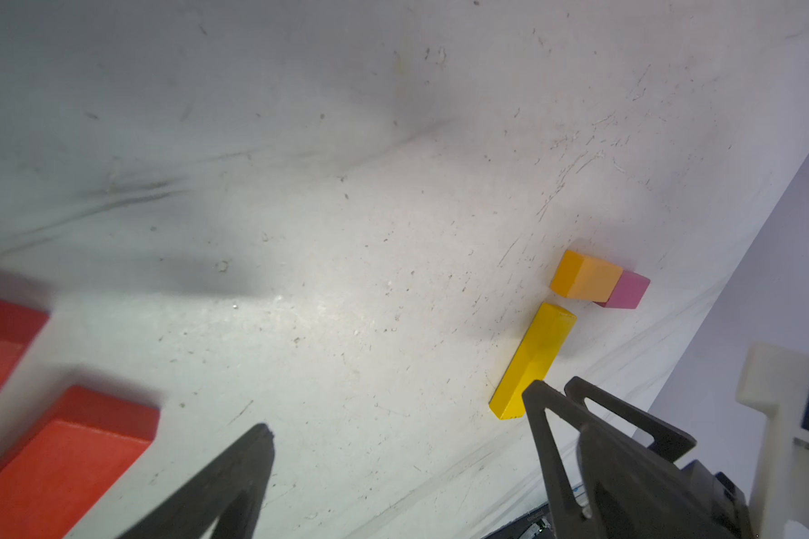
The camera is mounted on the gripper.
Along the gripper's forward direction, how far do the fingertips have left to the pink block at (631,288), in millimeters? 162 mm
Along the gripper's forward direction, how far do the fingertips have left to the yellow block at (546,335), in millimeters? 113 mm
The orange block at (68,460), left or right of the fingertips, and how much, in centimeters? Left 11.6 cm
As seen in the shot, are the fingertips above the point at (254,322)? No
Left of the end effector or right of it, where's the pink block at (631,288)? Right
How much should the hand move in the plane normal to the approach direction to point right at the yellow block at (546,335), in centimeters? Right 8.4 cm / down 5.1 cm
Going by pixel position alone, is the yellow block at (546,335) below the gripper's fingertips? No
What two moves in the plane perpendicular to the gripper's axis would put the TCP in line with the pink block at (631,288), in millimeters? Right 172 mm / down 43 mm
